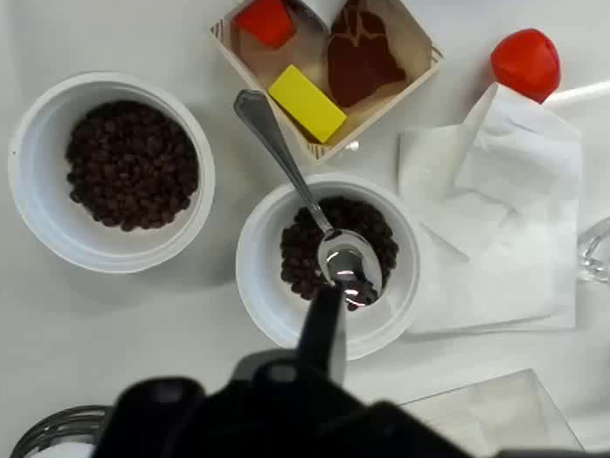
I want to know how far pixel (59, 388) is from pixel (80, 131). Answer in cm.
approximately 24cm
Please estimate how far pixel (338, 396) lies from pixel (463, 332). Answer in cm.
approximately 49cm
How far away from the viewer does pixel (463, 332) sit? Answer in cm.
approximately 57cm
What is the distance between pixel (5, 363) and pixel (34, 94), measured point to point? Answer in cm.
approximately 24cm
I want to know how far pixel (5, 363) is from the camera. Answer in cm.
approximately 62cm
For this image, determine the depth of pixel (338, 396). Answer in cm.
approximately 11cm
